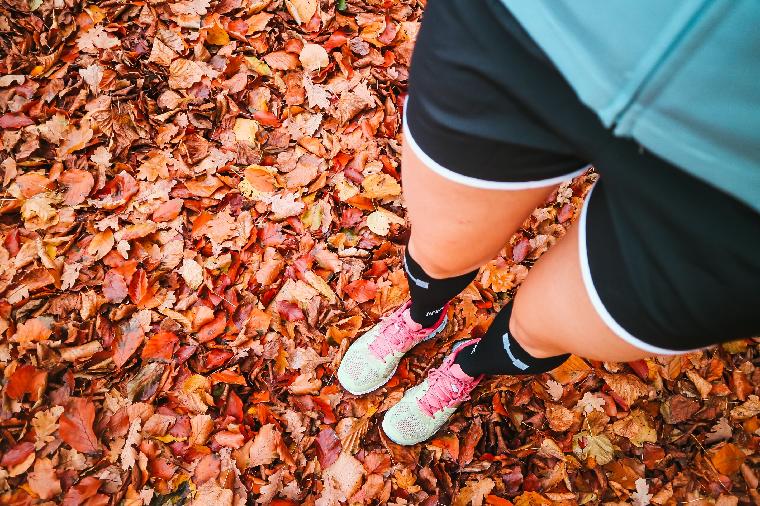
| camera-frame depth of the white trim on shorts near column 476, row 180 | 42 centimetres. |
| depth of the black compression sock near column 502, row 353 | 64 centimetres. |
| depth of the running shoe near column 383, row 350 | 81 centimetres. |
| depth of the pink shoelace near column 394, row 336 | 80 centimetres. |
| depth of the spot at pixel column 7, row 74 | 98 centimetres. |
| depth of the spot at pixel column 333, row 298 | 89 centimetres. |
